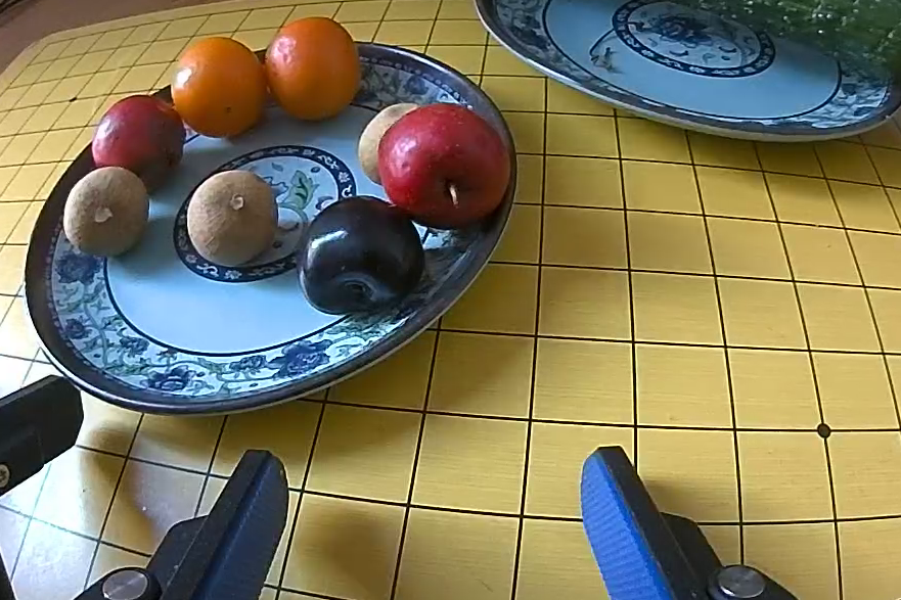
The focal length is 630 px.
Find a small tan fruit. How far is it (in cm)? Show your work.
Location: (233, 205)
Edge pixels: (231, 171), (231, 266)
Size in pixels = 266 - 171 = 95 px
Actual size ≈ 2.5 cm
Depth = focal length · actual size / size in pixels = 630 · 2.5 / 95 = 16.6 cm
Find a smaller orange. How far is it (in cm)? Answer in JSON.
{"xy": [217, 85], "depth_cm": 18.2}
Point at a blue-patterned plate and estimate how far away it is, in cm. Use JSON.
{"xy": [154, 325], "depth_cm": 15.6}
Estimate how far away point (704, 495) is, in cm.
12.1
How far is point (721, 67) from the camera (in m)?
0.206
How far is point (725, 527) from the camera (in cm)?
11.6
